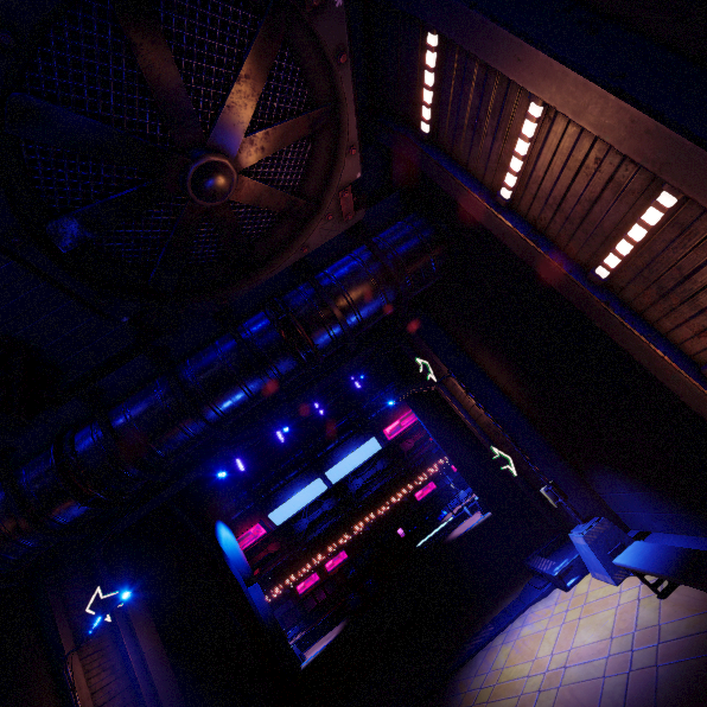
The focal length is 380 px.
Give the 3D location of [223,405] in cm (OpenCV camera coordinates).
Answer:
(-269, 106, 783)

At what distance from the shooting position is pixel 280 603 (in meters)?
38.5

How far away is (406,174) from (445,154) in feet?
8.19

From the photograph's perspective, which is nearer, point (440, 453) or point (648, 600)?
point (648, 600)

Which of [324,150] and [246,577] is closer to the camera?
[324,150]

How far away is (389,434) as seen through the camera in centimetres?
2913

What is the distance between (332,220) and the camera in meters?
6.68

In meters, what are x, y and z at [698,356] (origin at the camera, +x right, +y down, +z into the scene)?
(4.01, 0.03, 4.43)

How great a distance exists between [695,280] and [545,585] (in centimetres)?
912

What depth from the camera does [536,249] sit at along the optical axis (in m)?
5.30

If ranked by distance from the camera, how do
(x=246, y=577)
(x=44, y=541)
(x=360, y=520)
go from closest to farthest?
(x=44, y=541), (x=246, y=577), (x=360, y=520)

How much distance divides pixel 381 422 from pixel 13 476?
923 inches

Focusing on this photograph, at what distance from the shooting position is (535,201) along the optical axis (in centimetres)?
511

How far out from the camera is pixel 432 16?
447 centimetres

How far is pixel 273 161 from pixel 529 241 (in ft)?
12.8

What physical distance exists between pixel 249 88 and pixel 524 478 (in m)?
12.4

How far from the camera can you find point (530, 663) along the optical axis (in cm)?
768

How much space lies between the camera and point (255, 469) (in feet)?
92.9

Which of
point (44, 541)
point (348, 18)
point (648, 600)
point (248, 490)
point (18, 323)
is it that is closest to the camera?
point (348, 18)

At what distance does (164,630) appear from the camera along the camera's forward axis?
14.4m

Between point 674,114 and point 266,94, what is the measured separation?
14.4 ft

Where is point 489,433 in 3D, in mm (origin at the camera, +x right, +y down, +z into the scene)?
(4436, 2611, 12440)

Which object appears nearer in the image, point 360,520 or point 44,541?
point 44,541
